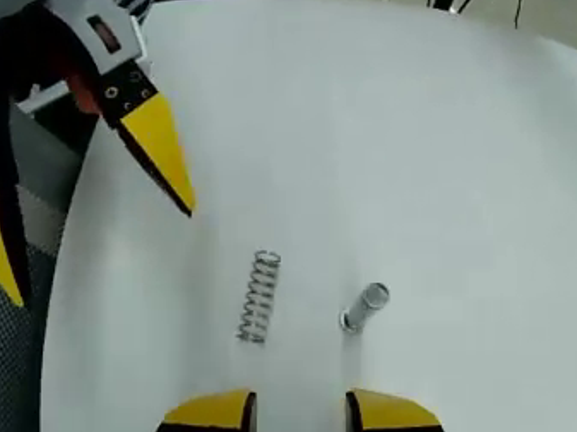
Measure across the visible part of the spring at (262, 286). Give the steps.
Real size ≈ 5.6 cm
Opposite edges: (250, 342), (270, 252)
Size in pixels = √((270 - 250)² + (342 - 252)²) = 92 px
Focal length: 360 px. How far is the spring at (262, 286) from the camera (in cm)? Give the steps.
Distance from the camera = focal length · real size / size in pixels = 360 · 5.6 / 92 = 21.9 cm
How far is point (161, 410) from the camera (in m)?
0.181
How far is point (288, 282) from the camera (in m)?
0.215
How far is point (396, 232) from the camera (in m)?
0.230
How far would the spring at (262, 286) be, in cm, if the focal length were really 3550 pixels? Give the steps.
Distance from the camera = focal length · real size / size in pixels = 3550 · 5.6 / 92 = 216.1 cm
